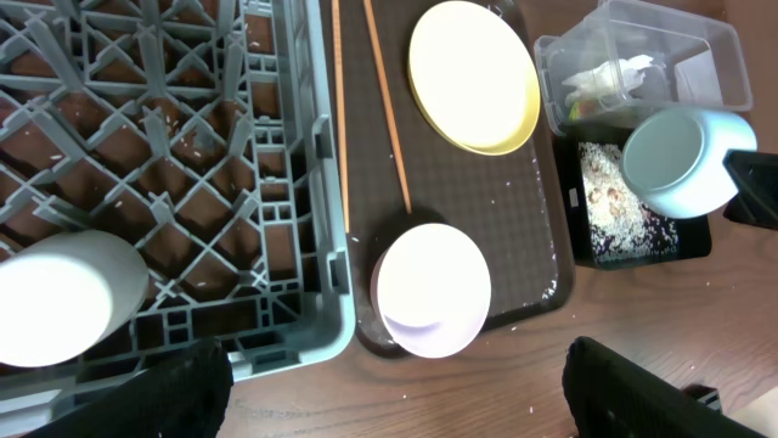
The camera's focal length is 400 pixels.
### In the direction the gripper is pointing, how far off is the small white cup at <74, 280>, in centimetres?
9 cm.

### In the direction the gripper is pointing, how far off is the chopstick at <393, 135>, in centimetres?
33 cm.

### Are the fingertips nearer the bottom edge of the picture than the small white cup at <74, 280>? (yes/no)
Yes.

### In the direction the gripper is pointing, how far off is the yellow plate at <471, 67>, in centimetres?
43 cm.

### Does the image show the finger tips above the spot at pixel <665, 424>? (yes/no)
Yes.

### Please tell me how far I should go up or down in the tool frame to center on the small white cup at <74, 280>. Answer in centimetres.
4 cm down.

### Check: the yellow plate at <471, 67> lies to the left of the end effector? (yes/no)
No.

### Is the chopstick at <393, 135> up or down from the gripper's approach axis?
Down.

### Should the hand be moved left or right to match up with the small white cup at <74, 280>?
Left.

